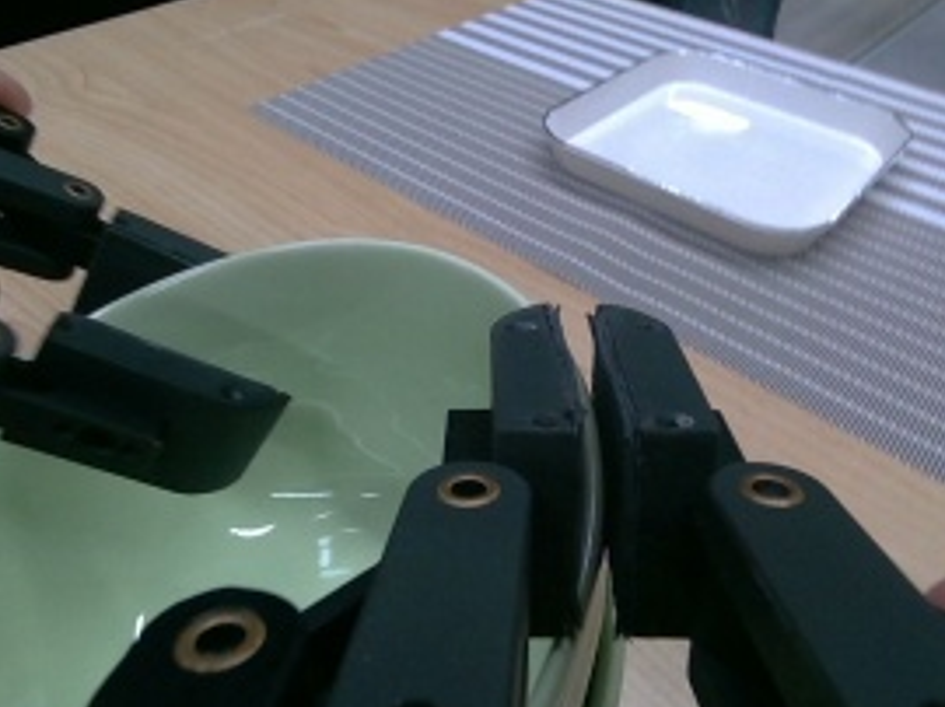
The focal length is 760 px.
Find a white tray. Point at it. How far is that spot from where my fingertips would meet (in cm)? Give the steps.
Where the fingertips would meet: at (573, 369), depth ~ 11.2 cm
White tray: at (729, 145), depth ~ 40.1 cm
Ahead = object depth - fingertip depth = 40.1 - 11.2 = 28.9 cm
Right of the fingertips ~ 10.6 cm
Down from the fingertips ~ -10.1 cm
Distance = sqrt(ahead**2 + right**2 + down**2) = sqrt(28.9**2 + 10.6**2 + (-10.1)**2) = 32.4 cm
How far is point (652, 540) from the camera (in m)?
0.077
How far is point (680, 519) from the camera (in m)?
0.076
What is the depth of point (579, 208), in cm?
35.6
